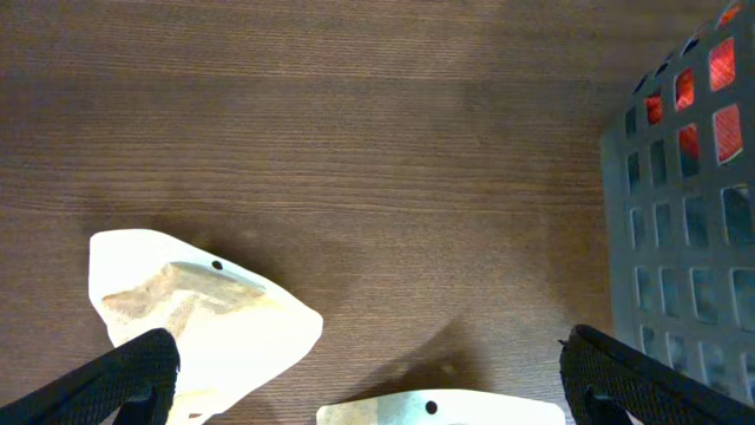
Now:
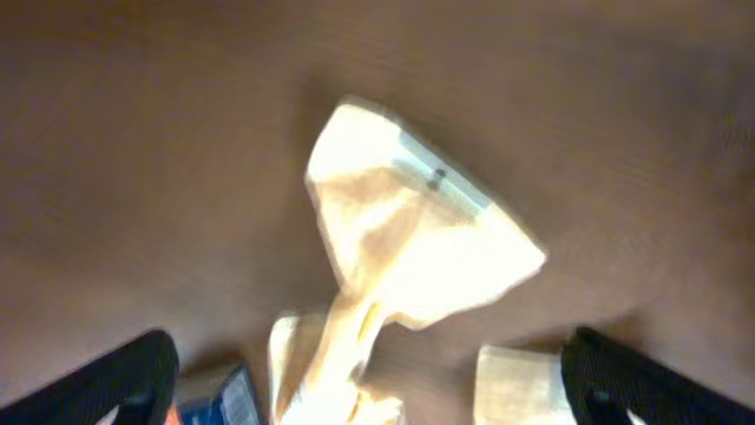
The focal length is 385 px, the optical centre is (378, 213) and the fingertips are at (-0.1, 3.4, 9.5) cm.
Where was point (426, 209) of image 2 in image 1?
[201, 304]
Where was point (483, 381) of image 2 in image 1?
out of view
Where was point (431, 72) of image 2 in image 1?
[200, 170]
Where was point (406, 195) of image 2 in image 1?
[182, 295]
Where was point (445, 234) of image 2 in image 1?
[226, 319]
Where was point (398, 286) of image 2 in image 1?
[197, 373]
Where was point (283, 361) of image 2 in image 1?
out of view
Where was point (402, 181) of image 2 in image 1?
[179, 282]
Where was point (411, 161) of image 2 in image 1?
[186, 260]
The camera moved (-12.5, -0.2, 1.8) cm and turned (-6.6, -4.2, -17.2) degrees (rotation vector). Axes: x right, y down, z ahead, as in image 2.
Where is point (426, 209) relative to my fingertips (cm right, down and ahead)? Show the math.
In image 1: (201, 304)
Lens distortion: small
Without the rotation = (201, 304) rotated by (6.6, 4.2, 17.2) degrees = (224, 207)
Disparity in x = 224 − 426 = -202 px
Pixels from centre = 224 − 378 = -154 px
Depth = (focal length × move right − pixels from centre × move ahead) / disparity = (385 × (-12.5) − (-154) × 1.8) / (-202) = (-4812.5 − (-277.2)) / (-202) = -4535.3 / (-202) = 22.5 cm
Right of the camera = (x − centre x) × depth / focal length = (426 − 378) × 22.5 / 385 = 2.8 cm
Down from the camera = (y − centre y) × depth / focal length = (209 − 213) × 22.5 / 385 = -0.2 cm
Offset = (right, down, depth) − fingertips = (2.8, -0.2, 22.5) − (-0.1, 3.4, 9.5) = (2.9, -3.6, 13.0) cm
Is that point where the fingertips would close? no
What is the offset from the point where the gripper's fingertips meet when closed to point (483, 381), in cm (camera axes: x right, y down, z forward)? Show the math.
In image 1: out of view, so can't triangulate
Depth ≈ 24.7 cm
Right of the camera = (x − centre x) × depth / focal length = (483 − 378) × 24.7 / 385 = 6.7 cm
Down from the camera = (y − centre y) × depth / focal length = (381 − 213) × 24.7 / 385 = 10.8 cm
Offset = (right, down, depth) − fingertips = (6.7, 10.8, 24.7) − (-0.1, 3.4, 9.5) = (6.8, 7.4, 15.2) cm
Is that point where the fingertips would close? no
